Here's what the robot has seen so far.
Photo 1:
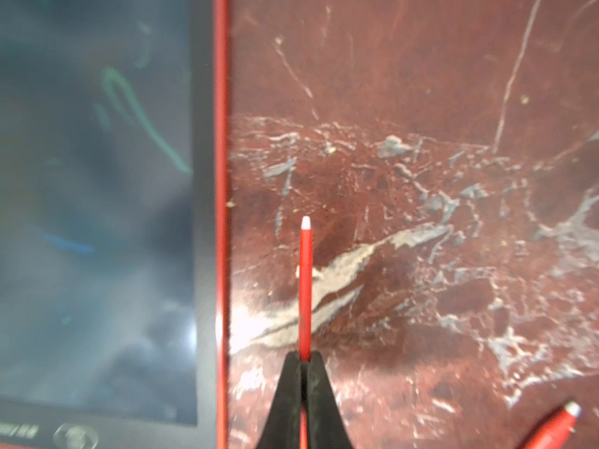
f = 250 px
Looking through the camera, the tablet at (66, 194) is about 10.1 centimeters away.
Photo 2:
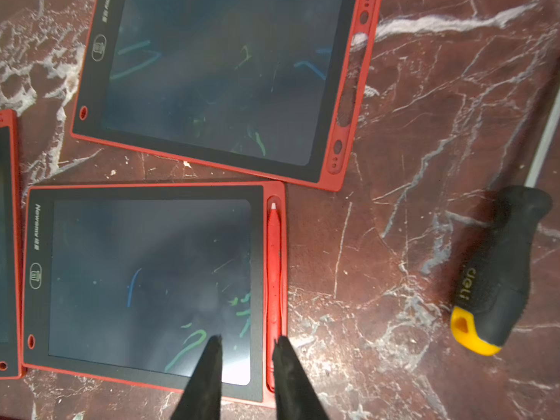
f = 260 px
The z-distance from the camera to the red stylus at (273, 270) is 18.1 centimeters.
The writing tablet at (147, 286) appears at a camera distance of 18.8 centimeters.
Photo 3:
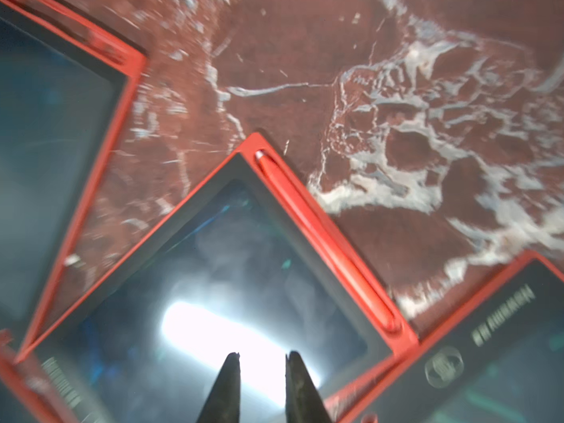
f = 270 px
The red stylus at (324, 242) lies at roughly 15.6 centimeters from the camera.
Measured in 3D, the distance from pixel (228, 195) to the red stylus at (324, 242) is 6.1 centimeters.
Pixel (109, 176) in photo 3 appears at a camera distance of 16.9 centimeters.
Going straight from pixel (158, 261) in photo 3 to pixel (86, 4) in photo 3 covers 16.0 centimeters.
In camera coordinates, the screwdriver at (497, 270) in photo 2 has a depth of 15.3 centimeters.
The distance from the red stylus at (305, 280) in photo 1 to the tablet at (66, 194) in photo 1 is 10.0 centimeters.
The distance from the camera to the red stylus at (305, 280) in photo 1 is 8.5 centimeters.
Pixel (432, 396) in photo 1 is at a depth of 10.8 centimeters.
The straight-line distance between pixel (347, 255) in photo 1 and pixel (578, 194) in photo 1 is 8.3 centimeters.
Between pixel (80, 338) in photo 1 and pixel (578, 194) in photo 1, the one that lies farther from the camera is pixel (80, 338) in photo 1.
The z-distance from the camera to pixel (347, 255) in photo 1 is 9.8 centimeters.
